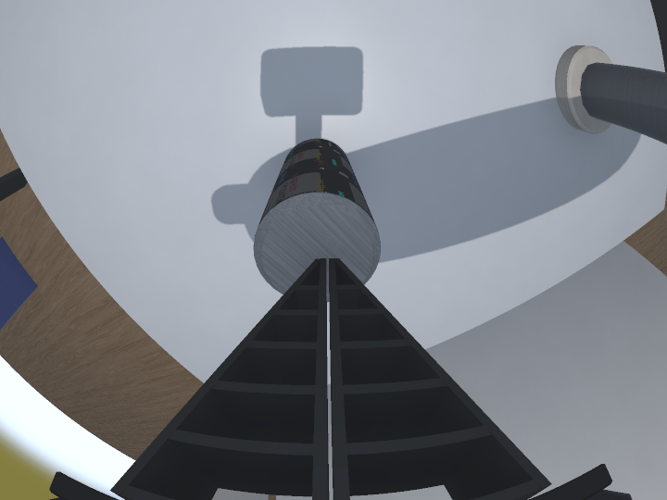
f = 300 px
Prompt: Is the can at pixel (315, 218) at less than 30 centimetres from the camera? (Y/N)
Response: Y

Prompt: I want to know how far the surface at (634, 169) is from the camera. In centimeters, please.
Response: ~23.6 centimetres

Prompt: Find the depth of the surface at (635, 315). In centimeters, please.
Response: ~30.7 centimetres

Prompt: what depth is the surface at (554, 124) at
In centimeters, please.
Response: ~21.5 centimetres

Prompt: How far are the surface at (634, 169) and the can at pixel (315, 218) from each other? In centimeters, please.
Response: ~42.4 centimetres

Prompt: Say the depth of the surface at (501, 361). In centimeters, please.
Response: ~40.9 centimetres

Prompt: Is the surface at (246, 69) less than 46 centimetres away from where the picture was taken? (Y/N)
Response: Y

